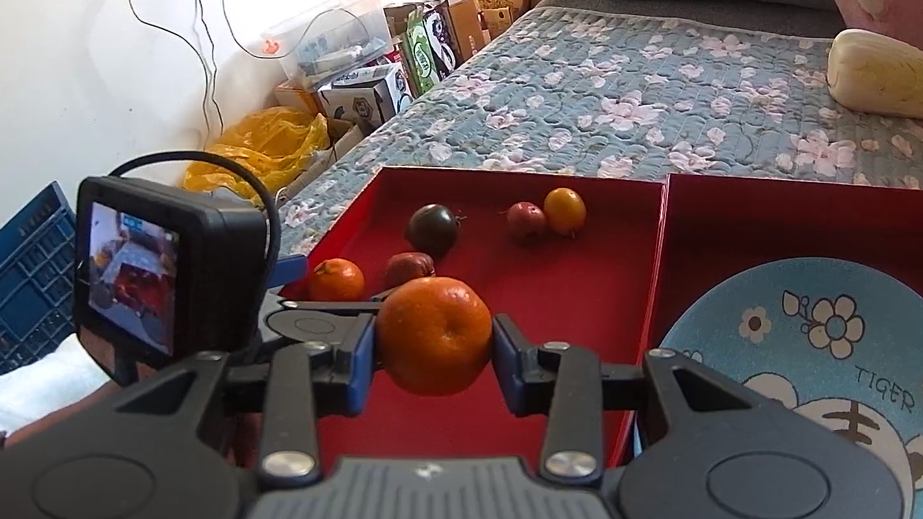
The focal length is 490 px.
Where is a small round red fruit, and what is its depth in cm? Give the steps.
Position in the image: (526, 222)
Opposite edges: (522, 202), (531, 241)
Span in pixels = sqrt((531 - 522)^2 + (241 - 202)^2) = 40 px
Actual span ≈ 2.9 cm
Distance = focal length * actual span / span in pixels = 490 * 2.9 / 40 = 35.5 cm
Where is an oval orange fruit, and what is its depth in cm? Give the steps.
Position in the image: (432, 325)
Opposite edges: (433, 277), (433, 395)
Span in pixels = 395 - 277 = 118 px
Actual span ≈ 3.2 cm
Distance = focal length * actual span / span in pixels = 490 * 3.2 / 118 = 13.3 cm
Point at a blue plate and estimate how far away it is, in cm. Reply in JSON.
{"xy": [833, 340], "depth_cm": 19.8}
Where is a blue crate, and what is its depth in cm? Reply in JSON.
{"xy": [20, 311], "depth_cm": 69.5}
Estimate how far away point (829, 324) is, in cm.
20.4
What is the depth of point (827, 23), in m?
0.475
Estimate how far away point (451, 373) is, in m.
0.119
